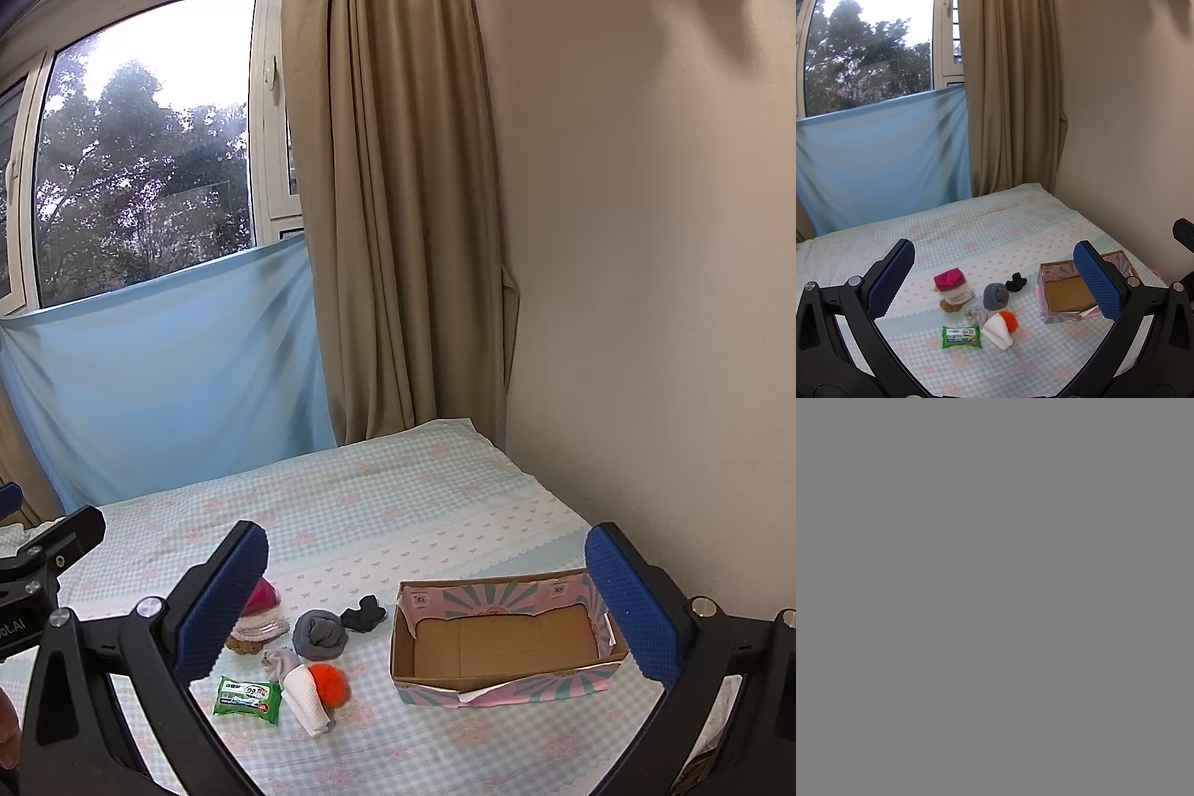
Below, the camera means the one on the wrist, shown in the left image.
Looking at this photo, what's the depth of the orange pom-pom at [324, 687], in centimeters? 40.4cm
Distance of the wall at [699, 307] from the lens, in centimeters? 54.5cm
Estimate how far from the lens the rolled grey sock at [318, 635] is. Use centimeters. 47.8cm
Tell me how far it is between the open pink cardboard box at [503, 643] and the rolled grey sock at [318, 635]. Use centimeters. 28.5cm
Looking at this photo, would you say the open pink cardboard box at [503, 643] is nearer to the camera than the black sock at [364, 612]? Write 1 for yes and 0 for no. 1
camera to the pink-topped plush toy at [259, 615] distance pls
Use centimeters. 56.5cm
